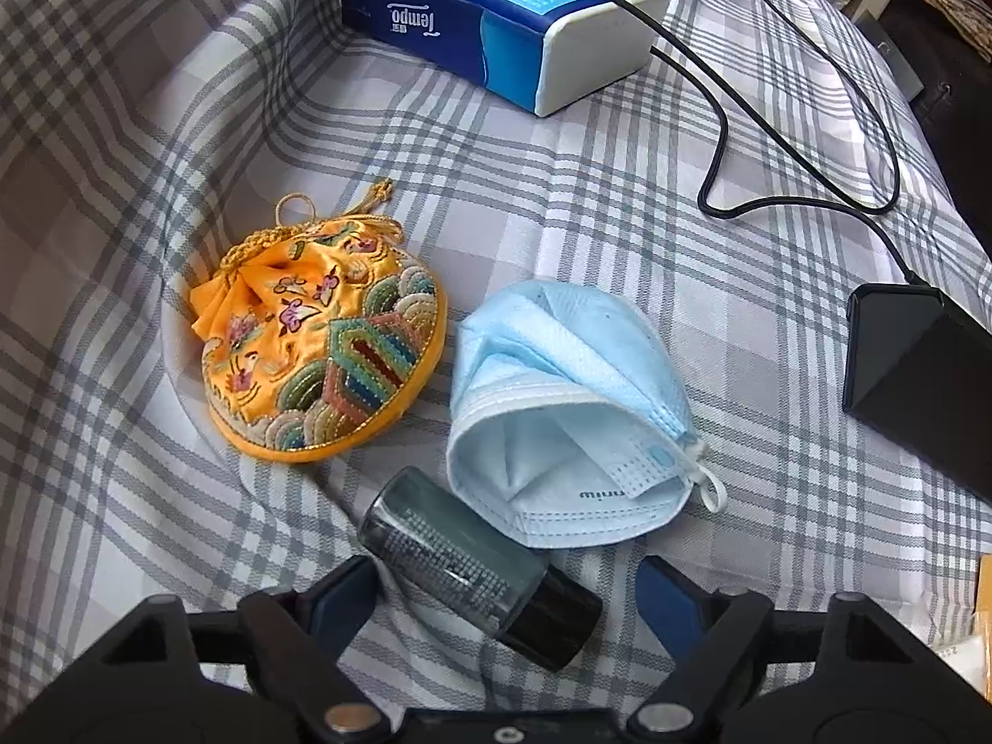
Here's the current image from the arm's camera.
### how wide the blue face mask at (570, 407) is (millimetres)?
About 66 mm.

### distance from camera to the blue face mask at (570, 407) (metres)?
Estimated at 0.139 m.

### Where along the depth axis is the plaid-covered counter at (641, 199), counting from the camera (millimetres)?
218 mm.

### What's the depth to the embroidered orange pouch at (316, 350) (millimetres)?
Roughly 130 mm from the viewpoint.

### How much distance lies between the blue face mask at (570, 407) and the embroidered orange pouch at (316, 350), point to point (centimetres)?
About 6.8 cm apart.

